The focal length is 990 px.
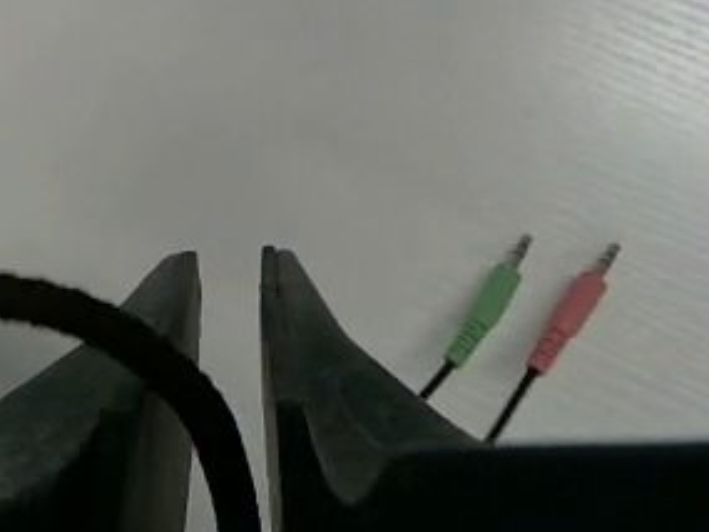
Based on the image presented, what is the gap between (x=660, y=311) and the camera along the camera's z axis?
28.8 centimetres

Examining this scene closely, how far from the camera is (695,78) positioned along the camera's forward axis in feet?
0.933

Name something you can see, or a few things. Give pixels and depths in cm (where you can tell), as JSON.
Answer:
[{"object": "plugs", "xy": [491, 309], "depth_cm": 29.5}, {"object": "cable", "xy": [11, 289]}]

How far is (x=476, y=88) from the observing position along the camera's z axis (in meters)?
0.294

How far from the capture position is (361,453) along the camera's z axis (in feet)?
0.254

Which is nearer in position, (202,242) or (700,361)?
(700,361)

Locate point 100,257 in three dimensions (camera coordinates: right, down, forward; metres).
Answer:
(-0.082, -0.003, 0.315)

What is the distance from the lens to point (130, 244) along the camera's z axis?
1.028 feet

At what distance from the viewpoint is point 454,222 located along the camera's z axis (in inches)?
11.69

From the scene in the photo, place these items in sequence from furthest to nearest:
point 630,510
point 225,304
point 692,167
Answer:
point 225,304
point 692,167
point 630,510

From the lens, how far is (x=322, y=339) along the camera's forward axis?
109 mm

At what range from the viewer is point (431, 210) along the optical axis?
298 mm

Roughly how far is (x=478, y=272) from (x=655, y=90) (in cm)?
7.3

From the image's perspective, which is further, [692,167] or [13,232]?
[13,232]

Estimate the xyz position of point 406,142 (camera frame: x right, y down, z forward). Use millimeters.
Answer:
(16, -38, 298)

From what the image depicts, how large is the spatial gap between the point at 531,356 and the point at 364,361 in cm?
19.9

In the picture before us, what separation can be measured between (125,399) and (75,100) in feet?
0.802

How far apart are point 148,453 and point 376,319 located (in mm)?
209
